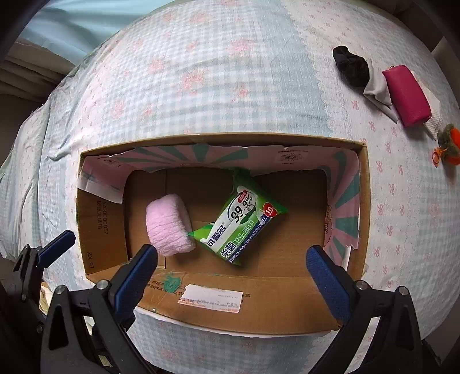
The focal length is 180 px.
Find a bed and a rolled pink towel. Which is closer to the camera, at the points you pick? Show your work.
Bed: pixel (230, 72), depth ≈ 22.8 cm
Rolled pink towel: pixel (168, 224), depth ≈ 20.4 cm
Depths: 20.4 < 22.8
Closer: rolled pink towel
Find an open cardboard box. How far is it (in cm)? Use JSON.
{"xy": [259, 305], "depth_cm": 15.6}
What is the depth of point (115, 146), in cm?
15.4
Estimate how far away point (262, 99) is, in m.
0.219
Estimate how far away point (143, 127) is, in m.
0.262
